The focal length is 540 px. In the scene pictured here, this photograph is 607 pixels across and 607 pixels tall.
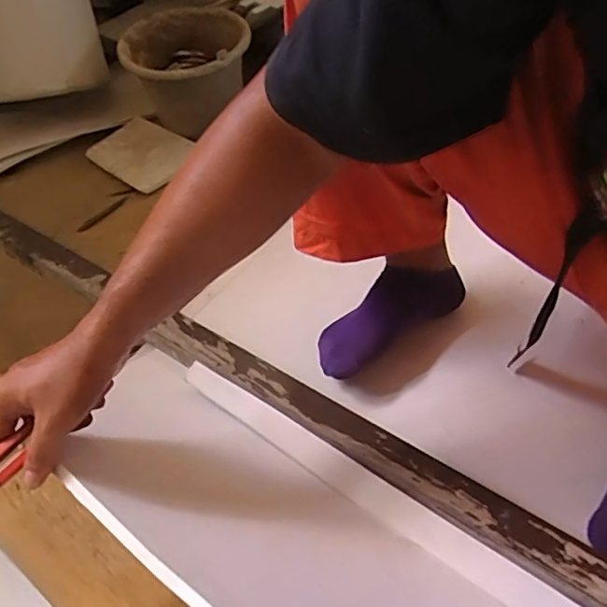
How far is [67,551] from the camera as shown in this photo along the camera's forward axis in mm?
554

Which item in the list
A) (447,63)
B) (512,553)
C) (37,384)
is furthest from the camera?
(512,553)

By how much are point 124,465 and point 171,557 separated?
9.8cm

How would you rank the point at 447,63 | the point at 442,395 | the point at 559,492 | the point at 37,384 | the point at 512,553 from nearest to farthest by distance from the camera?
the point at 447,63, the point at 37,384, the point at 512,553, the point at 559,492, the point at 442,395

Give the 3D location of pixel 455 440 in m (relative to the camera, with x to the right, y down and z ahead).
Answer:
(0.176, 0.159, 0.628)

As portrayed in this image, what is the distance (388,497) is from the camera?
556 mm

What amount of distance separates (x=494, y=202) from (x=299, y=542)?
377 millimetres

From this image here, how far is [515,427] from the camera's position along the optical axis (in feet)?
2.06

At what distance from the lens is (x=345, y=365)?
648 mm

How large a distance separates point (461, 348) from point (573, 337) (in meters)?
0.14

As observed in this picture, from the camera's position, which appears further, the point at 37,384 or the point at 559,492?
the point at 559,492

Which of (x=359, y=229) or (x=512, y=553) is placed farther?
(x=359, y=229)

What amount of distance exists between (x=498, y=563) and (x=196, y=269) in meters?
0.40

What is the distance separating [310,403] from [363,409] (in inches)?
2.83

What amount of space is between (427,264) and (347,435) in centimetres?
23.5

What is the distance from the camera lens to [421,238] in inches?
25.07

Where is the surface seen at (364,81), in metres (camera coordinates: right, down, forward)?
(0.035, -0.127, 0.310)

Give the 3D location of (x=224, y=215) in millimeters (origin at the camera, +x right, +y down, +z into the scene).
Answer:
(-61, -68, 416)

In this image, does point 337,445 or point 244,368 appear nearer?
point 337,445

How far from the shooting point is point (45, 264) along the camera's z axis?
810 mm

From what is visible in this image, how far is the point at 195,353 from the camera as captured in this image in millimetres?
683

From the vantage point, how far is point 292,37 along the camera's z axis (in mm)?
350

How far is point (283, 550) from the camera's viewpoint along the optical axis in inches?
19.81
